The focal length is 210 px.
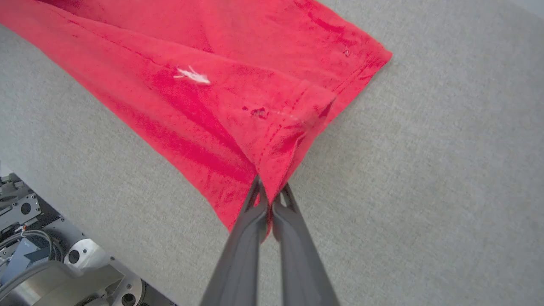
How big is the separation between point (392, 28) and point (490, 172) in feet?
0.54

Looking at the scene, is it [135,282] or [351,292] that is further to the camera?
[135,282]

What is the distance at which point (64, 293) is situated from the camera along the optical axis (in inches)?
11.65

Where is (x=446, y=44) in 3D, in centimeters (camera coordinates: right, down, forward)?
(17.4, -10.9, 20.3)

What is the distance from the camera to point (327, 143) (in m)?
0.19

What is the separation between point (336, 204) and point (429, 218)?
82mm

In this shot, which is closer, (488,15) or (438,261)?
(438,261)

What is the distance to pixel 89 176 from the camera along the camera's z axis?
0.20 meters

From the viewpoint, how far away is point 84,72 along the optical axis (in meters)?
0.19

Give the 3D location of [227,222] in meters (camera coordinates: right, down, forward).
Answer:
(-0.038, 0.059, 0.179)

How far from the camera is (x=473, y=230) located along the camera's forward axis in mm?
178

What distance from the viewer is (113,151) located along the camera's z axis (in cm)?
19.9

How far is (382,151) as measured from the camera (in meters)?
0.18

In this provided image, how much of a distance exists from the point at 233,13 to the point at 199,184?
0.16 metres

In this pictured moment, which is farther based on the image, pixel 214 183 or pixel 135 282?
pixel 135 282

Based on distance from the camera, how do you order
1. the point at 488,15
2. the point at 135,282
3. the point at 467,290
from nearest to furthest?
the point at 467,290 → the point at 488,15 → the point at 135,282

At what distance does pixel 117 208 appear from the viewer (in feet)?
0.66

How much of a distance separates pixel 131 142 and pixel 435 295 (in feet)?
1.00

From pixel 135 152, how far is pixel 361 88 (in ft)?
0.71

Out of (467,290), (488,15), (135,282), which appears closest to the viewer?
(467,290)

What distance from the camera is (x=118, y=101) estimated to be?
0.632 feet

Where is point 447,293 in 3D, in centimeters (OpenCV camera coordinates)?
(15.0, 12.1, 17.3)

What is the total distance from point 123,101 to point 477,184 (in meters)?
0.33
